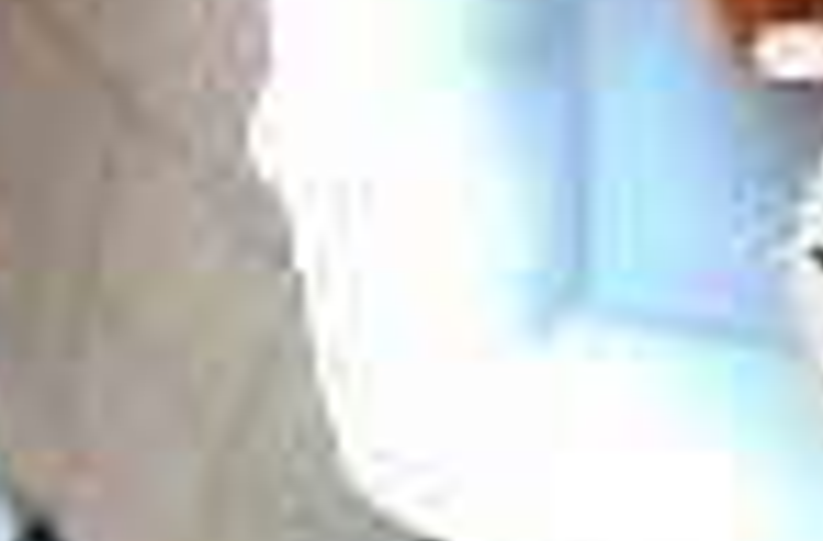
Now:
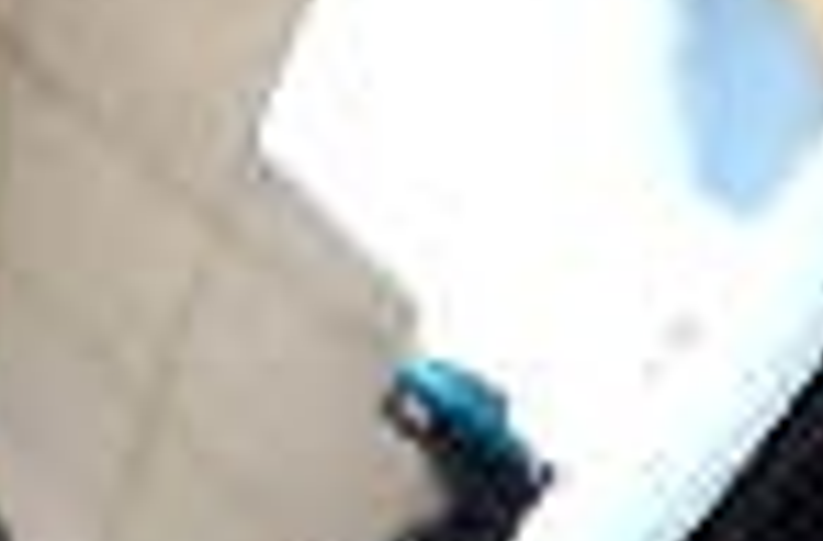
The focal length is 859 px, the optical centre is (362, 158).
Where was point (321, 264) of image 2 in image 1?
hidden
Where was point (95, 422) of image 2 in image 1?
[174, 469]
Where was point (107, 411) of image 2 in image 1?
[186, 458]
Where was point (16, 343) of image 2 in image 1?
[108, 386]
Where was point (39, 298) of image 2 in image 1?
[132, 343]
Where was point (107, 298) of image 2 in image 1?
[193, 347]
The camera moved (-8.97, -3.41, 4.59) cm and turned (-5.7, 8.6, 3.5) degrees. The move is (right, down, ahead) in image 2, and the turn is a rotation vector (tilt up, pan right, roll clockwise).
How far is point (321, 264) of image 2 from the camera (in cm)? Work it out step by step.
Same point in image 1: hidden, so can't triangulate
Depth by eye ≈ 146.9 cm
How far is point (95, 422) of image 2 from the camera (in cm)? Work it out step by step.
Same point in image 1: (174, 469)
Lens distortion: too large to triangulate
Depth by eye ≈ 206.9 cm
